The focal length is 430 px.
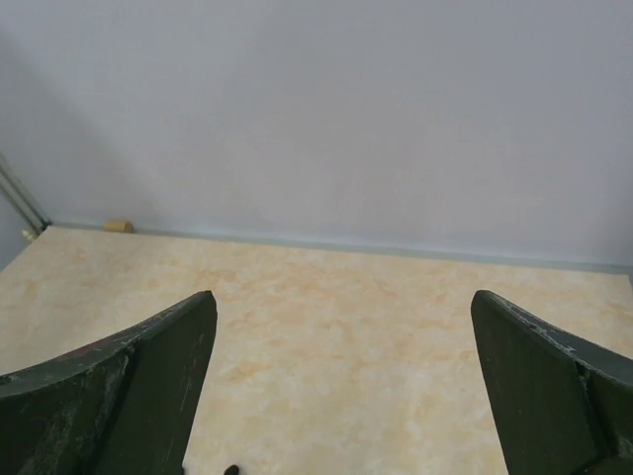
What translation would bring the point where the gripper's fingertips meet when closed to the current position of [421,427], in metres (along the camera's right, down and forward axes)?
(0.119, 0.210, 0.362)

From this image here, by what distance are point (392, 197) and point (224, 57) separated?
1.054ft

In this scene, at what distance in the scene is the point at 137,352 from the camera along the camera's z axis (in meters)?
0.096

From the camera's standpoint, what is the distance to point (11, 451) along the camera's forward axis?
0.063m

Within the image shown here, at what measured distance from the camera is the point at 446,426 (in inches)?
19.94

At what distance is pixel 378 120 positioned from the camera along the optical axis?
1.978ft

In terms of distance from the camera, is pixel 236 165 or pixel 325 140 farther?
pixel 236 165

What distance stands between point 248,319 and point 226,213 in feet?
0.759

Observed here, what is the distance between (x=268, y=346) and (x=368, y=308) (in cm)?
16.0

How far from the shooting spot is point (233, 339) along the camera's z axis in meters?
0.657

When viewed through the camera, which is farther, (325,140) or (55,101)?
(55,101)

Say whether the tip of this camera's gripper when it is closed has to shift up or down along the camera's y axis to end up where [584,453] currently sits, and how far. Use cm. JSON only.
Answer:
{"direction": "down", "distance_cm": 1.8}

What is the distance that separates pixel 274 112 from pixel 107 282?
1.437ft

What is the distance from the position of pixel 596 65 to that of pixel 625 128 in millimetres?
97

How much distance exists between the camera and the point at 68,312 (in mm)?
759

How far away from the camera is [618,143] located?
1.717 ft

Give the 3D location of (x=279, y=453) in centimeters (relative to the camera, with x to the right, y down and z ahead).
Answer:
(-4.4, 26.2, 52.0)

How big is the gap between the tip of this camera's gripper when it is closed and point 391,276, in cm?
56.3

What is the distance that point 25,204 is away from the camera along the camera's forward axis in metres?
0.950

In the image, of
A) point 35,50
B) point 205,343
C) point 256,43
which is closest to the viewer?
point 205,343

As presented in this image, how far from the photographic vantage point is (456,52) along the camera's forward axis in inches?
20.12

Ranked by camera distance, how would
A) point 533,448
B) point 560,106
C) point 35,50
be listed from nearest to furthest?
point 533,448 < point 560,106 < point 35,50

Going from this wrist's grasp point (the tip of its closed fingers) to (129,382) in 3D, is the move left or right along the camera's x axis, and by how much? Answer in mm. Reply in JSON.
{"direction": "left", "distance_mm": 49}

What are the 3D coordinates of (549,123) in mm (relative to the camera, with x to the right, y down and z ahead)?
(306, -150, 534)

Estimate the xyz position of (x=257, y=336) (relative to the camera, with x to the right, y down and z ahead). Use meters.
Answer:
(-0.087, 0.150, 0.654)

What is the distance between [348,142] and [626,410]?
60.5cm

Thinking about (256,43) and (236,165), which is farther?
(236,165)
